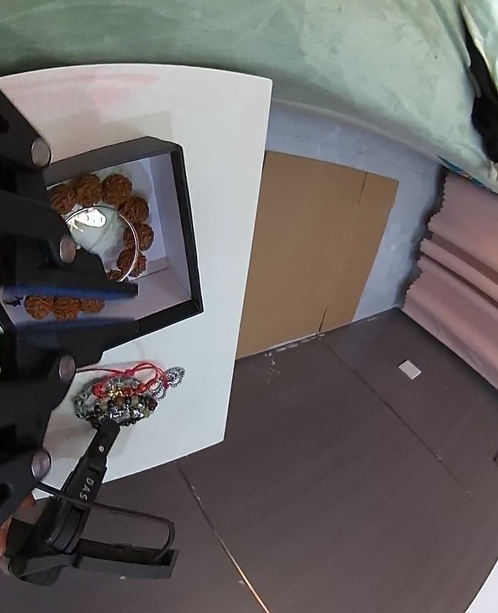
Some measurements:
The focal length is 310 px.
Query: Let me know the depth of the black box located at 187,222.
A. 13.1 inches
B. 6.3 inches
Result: B
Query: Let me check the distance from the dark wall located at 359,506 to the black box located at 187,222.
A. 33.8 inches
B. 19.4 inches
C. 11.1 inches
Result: A
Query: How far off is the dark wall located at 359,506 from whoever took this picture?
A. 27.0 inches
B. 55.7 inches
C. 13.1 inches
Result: A
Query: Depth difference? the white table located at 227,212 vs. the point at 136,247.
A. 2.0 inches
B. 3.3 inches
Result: A
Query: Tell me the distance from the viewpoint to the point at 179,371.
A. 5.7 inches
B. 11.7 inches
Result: B
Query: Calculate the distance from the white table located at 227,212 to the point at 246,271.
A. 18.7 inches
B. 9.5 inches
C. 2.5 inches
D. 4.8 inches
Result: C
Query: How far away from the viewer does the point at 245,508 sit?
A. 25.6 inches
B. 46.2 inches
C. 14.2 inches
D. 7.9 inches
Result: A
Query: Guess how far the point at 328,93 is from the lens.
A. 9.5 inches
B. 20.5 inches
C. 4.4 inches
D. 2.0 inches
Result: A
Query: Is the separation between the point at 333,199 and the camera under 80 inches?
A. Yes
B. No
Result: A
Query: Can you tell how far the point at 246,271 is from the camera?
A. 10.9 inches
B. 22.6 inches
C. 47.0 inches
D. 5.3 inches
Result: A
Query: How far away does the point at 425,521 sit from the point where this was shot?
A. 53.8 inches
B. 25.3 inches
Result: B
